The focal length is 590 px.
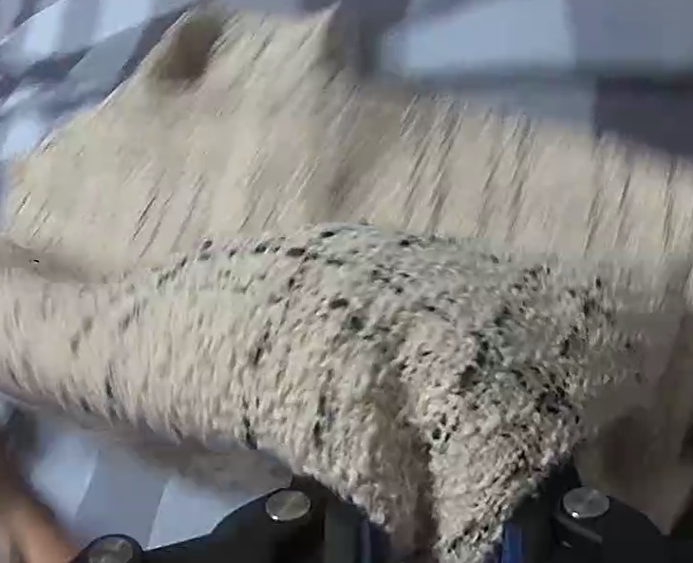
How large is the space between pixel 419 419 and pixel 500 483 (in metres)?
0.02

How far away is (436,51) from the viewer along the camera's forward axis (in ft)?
0.71

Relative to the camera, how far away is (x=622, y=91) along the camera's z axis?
0.18m

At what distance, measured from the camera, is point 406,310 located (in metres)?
0.10

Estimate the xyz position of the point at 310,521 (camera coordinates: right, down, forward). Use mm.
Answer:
(-6, 37, 87)

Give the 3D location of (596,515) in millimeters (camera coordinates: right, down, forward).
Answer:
(36, 36, 78)

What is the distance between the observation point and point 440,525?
0.290ft

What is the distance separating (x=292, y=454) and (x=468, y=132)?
5.61 inches

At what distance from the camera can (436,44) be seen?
21.8 centimetres

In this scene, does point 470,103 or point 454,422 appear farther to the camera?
point 470,103

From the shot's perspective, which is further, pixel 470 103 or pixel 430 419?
pixel 470 103

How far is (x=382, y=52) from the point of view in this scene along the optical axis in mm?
231

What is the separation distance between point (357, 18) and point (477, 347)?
0.631ft

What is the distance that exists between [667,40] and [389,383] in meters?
0.16

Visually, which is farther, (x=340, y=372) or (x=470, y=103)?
(x=470, y=103)

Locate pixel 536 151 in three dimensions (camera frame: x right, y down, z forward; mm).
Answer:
(64, -44, 189)

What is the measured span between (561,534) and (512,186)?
0.13 metres

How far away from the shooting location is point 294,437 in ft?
0.32

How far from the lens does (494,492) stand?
8.4 centimetres

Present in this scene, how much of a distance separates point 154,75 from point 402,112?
138mm

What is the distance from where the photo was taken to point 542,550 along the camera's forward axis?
7.6 cm
